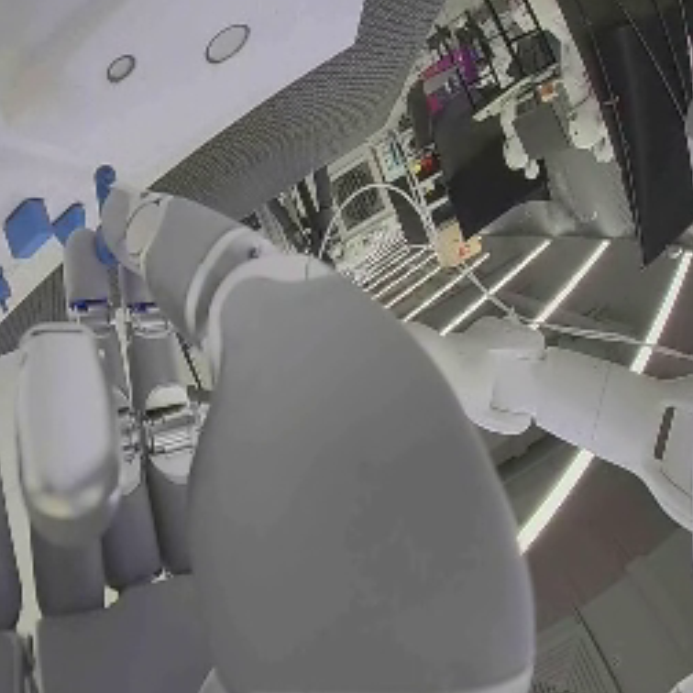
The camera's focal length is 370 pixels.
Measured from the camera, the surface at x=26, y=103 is 0.08 metres away.
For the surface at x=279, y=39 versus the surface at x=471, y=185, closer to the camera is the surface at x=279, y=39.
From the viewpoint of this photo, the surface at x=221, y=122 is 0.22 metres away.
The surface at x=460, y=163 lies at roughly 2.75 metres from the camera.
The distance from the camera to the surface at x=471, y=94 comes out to 2.22 metres.
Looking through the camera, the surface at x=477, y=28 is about 2.17 metres away.
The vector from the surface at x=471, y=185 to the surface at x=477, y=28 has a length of 0.94 metres.
